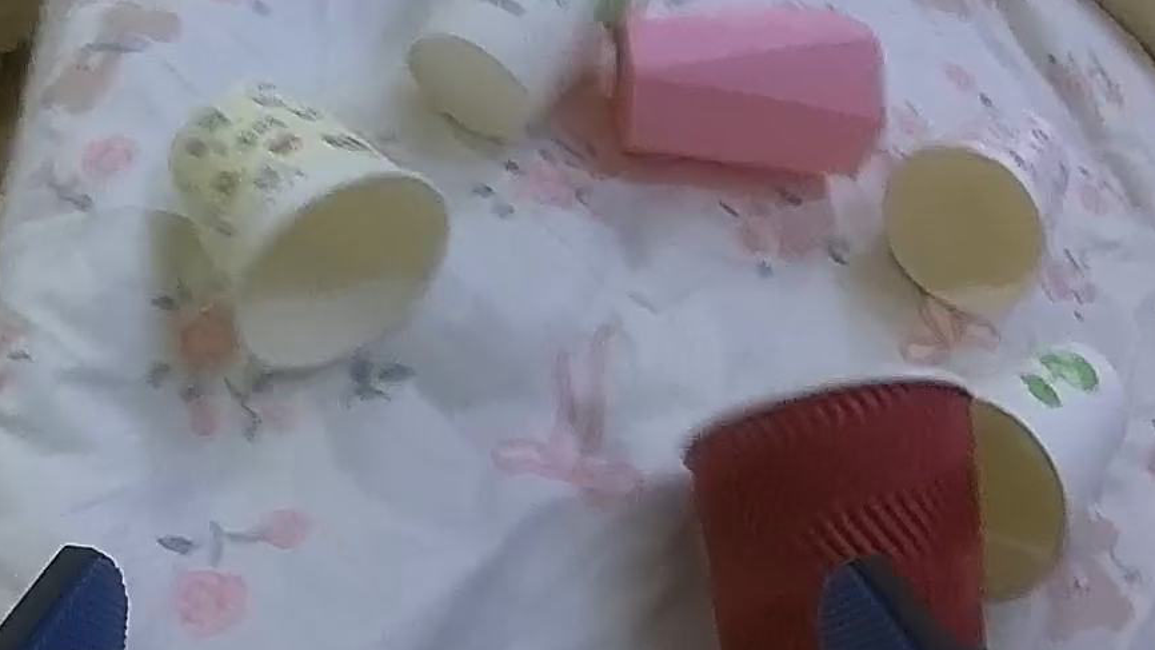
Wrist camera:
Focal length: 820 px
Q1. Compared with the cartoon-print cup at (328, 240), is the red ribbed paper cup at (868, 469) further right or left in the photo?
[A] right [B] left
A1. [A]

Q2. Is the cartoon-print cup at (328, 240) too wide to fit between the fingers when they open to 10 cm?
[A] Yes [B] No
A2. [B]

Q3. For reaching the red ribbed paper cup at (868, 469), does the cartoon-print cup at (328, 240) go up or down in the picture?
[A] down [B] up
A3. [A]

